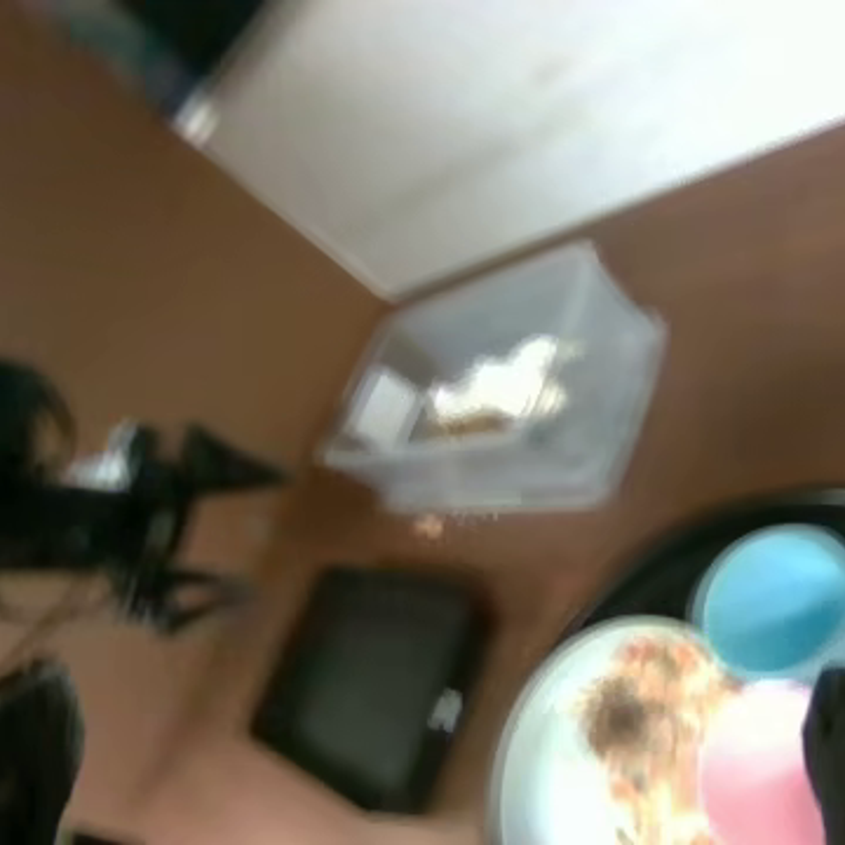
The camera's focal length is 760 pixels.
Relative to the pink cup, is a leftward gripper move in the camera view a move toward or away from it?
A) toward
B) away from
B)
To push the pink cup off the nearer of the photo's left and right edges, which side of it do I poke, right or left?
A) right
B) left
B)
